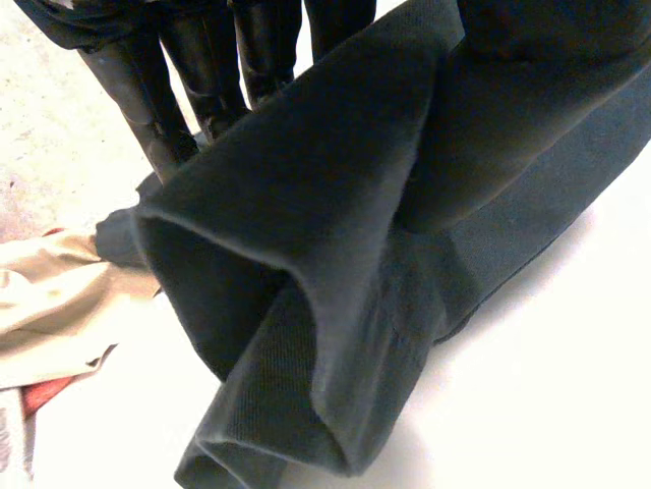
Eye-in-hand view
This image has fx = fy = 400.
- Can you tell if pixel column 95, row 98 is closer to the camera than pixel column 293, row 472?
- no
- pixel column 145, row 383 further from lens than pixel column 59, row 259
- no
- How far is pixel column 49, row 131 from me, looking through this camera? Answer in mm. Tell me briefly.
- Estimated at 550 mm.
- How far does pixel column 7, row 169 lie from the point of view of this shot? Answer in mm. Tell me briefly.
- Close to 534 mm.
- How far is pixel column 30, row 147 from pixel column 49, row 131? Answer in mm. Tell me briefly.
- Straight line: 32 mm.
